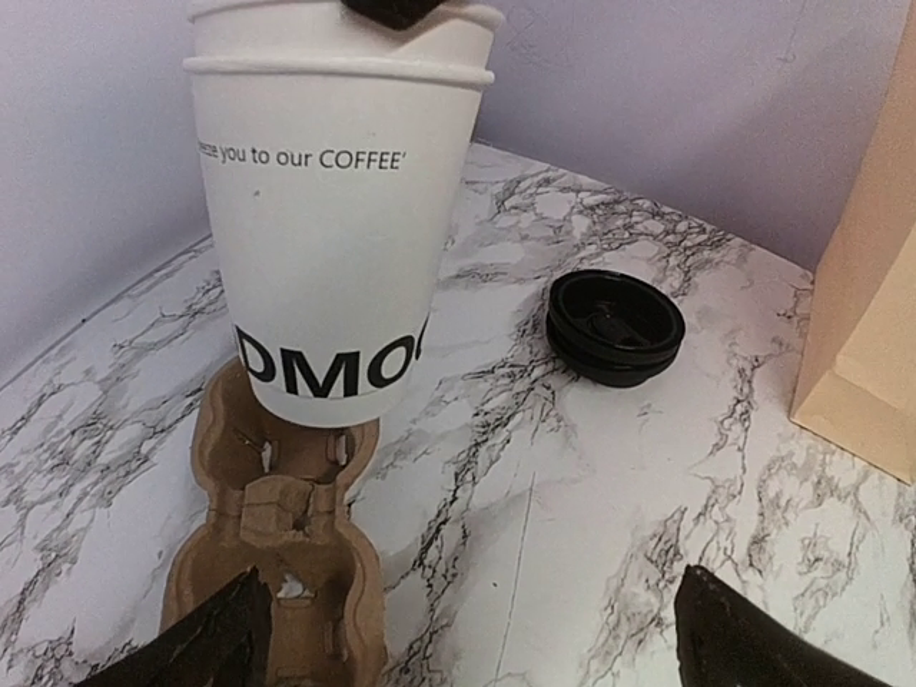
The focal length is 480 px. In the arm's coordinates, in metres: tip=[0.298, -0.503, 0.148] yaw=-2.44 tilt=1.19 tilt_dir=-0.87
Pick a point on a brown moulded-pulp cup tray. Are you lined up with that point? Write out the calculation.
Brown moulded-pulp cup tray: pixel (275, 478)
Where the gripper would land if it went straight down: (475, 669)
Offset right in the image ≈ -0.095 m
Offset up in the image ≈ 0.080 m
Image right, in the arm's axes = (cos(yaw), sin(yaw)) = (cos(-2.44), sin(-2.44)) = (-0.764, -0.645)
Image up, in the arm's axes = (-sin(yaw), cos(yaw)) = (0.645, -0.764)
Move = offset right × image right + offset up × image up = -0.095 × (-0.764, -0.645) + 0.080 × (0.645, -0.764) = (0.124, 0.000) m
Goal = tip + move = (0.298, -0.503) + (0.124, 0.000) = (0.422, -0.503) m
Length of the move = √(0.124² + 0.000²) = 0.124 m
Lined up (within 0.02 m)? 0.124 ≥ 0.02, so no
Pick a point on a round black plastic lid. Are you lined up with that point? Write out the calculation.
Round black plastic lid: pixel (603, 301)
Where the gripper would land if it went straight down: (475, 669)
Offset right in the image ≈ 0.091 m
Offset up in the image ≈ 0.223 m
Image right, in the arm's axes = (cos(yaw), sin(yaw)) = (cos(-2.44), sin(-2.44)) = (-0.764, -0.645)
Image up, in the arm's axes = (-sin(yaw), cos(yaw)) = (0.645, -0.764)
Move = offset right × image right + offset up × image up = 0.091 × (-0.764, -0.645) + 0.223 × (0.645, -0.764) = (0.074, -0.229) m
Goal = tip + move = (0.298, -0.503) + (0.074, -0.229) = (0.372, -0.732) m
Length of the move = √(0.074² + (-0.229)²) = 0.241 m
Lined up (within 0.02 m)? 0.241 ≥ 0.02, so no
